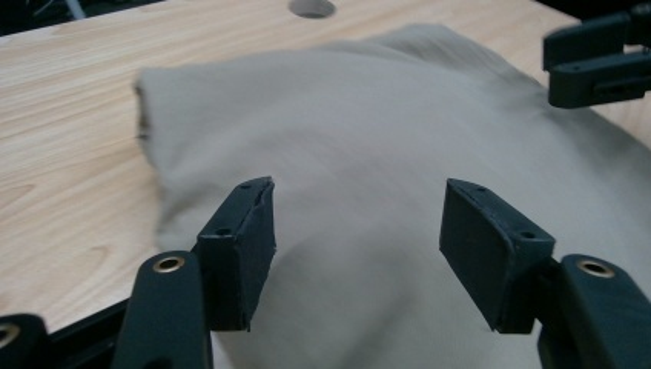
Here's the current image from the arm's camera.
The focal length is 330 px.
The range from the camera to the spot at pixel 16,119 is 8.6 in.
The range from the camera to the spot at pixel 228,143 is 7.2 in.
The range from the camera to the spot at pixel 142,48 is 11.0 in.
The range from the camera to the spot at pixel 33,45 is 10.6 in.
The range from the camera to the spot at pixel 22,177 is 7.5 in.
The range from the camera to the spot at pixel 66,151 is 8.0 in.
